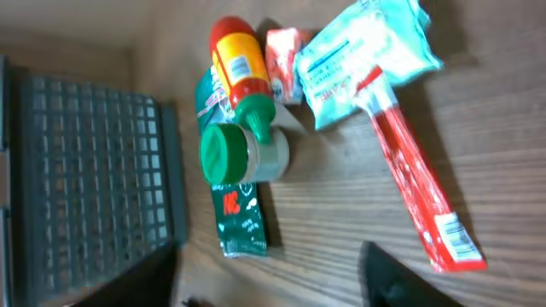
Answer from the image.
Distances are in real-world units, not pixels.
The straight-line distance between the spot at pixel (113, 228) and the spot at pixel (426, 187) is 19.7 inches.
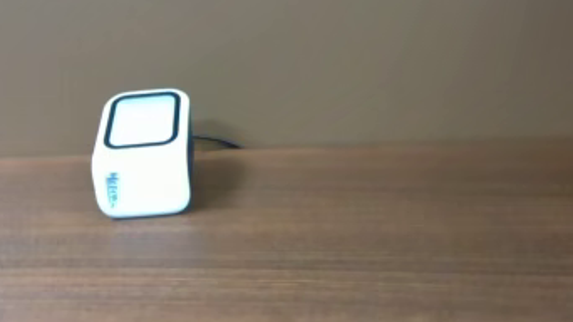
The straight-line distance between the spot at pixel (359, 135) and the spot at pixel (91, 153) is 12.8 inches.
